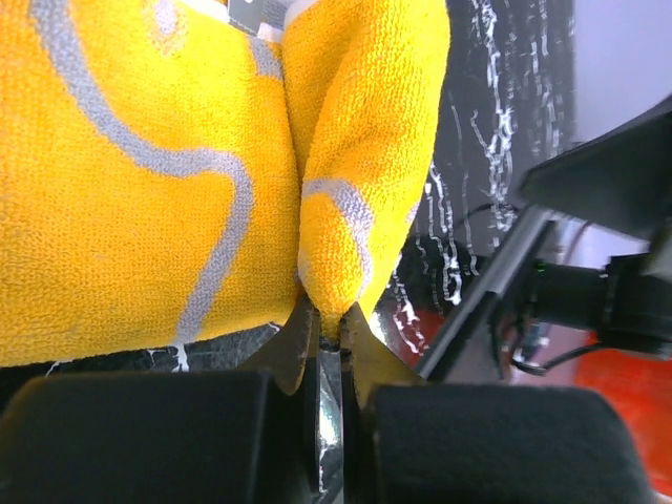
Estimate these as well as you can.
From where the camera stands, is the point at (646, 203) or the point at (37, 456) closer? the point at (37, 456)
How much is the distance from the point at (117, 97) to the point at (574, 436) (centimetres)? about 12.5 cm
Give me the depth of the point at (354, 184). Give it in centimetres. about 13.1 cm
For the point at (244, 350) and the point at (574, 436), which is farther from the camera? the point at (244, 350)
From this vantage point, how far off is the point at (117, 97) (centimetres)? about 11.0 cm
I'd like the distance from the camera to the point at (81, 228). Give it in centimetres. about 10.7 cm
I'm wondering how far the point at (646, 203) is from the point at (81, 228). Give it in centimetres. about 22.1 cm
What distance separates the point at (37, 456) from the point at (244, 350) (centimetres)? about 13.8 cm
